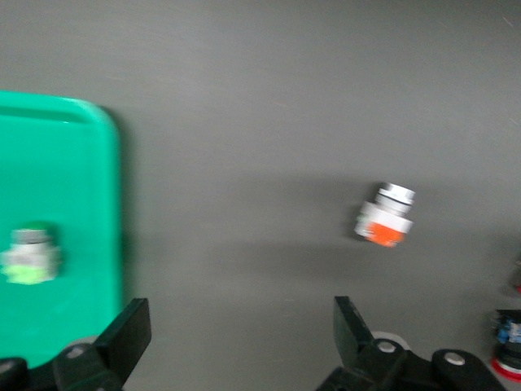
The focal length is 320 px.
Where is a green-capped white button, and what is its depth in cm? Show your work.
Pixel: (28, 257)
Endpoints: (30, 229), (30, 284)
Span in pixels = 284 − 229 = 55 px
Physical span ≈ 6.0 cm
Distance = focal length × physical span ÷ span in pixels = 320 × 6.0 ÷ 55 = 34.9 cm
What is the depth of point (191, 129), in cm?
32.6
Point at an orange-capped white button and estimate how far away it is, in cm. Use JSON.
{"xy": [385, 216], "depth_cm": 32.2}
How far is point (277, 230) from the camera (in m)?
0.353
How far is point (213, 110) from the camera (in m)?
0.321
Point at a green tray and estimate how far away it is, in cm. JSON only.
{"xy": [73, 138], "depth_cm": 32.5}
